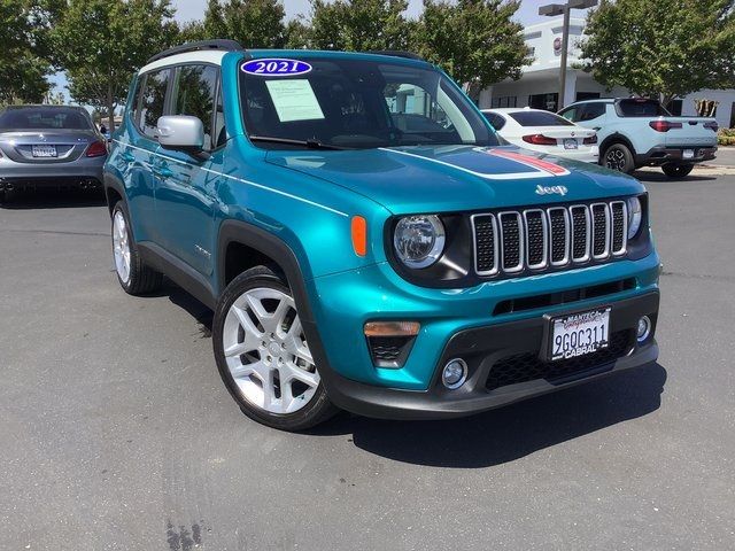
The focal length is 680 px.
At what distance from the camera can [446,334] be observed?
2.56 metres

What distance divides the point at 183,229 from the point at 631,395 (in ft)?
8.80

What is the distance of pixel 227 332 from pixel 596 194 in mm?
1835

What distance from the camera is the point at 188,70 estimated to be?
4309mm

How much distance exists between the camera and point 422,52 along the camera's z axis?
23.5m

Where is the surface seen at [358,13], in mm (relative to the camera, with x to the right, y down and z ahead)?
(-285, -8684, 22578)

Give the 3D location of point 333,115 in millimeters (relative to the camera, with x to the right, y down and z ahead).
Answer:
(-186, -880, 3748)

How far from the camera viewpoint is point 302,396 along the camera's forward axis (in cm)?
313

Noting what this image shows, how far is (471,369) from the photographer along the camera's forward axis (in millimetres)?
2689

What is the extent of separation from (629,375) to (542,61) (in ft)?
108

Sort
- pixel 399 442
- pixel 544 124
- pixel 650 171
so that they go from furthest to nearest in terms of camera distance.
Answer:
pixel 650 171
pixel 544 124
pixel 399 442

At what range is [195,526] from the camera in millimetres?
2553

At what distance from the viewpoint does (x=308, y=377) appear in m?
3.02

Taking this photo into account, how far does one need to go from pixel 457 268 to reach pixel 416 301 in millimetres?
228

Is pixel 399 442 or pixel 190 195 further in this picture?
pixel 190 195

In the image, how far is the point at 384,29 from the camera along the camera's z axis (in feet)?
76.1

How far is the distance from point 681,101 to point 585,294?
41.6m

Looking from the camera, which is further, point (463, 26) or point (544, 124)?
point (463, 26)

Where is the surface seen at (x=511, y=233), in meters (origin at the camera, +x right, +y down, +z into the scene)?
(0.58, -0.17, 2.73)

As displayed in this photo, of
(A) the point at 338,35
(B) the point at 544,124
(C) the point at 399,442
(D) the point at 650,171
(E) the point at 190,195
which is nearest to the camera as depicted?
(C) the point at 399,442

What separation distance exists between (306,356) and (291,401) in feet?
0.96

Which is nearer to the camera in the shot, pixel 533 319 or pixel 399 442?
pixel 533 319

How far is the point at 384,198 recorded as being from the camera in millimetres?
2590
